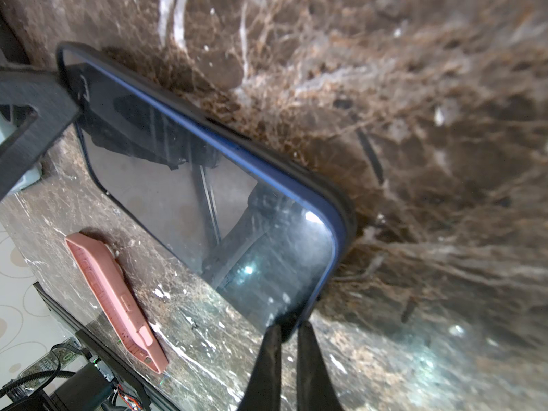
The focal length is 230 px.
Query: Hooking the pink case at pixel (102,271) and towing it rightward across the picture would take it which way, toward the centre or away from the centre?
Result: toward the centre
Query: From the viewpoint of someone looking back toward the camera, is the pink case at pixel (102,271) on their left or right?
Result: right
